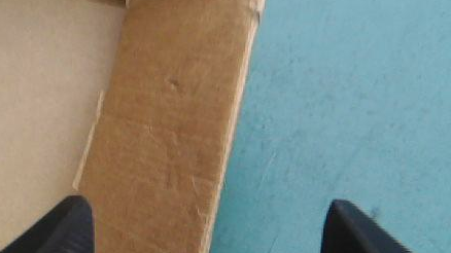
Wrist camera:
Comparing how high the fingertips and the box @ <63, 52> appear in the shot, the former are lower.
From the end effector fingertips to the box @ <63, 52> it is 22.2 centimetres.
